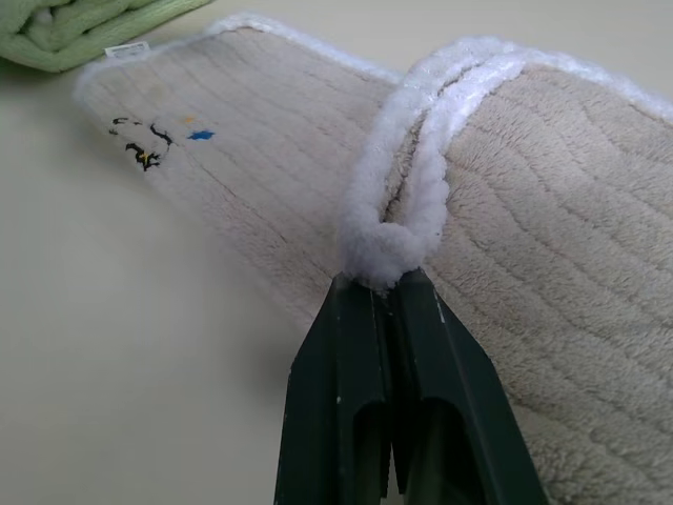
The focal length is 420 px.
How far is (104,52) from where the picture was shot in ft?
0.781

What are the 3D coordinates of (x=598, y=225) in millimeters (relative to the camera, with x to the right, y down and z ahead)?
(62, -6, 96)

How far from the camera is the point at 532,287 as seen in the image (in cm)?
9.0

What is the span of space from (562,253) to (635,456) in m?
0.042

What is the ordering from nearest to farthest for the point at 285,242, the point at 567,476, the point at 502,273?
1. the point at 567,476
2. the point at 502,273
3. the point at 285,242

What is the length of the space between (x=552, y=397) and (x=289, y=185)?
0.097m

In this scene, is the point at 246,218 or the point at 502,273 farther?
the point at 246,218

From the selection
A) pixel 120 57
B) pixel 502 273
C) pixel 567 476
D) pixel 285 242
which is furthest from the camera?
pixel 120 57

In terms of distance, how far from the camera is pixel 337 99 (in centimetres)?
16.8

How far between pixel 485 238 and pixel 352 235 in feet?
0.121

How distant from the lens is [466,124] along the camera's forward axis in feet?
0.376

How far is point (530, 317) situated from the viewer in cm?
8.6

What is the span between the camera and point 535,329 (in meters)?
0.085

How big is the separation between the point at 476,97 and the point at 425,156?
31 millimetres

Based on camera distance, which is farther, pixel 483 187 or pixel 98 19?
pixel 98 19

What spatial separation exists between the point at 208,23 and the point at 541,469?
0.269 m

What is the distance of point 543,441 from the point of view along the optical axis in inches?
2.84

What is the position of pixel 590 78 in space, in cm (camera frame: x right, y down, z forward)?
(7.5, -5.0, 12.0)

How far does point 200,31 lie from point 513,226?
221mm

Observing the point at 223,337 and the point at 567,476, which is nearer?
the point at 567,476

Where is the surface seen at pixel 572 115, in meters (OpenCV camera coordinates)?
(0.066, -0.037, 0.113)

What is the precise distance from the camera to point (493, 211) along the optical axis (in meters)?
0.102

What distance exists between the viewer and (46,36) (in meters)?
0.227
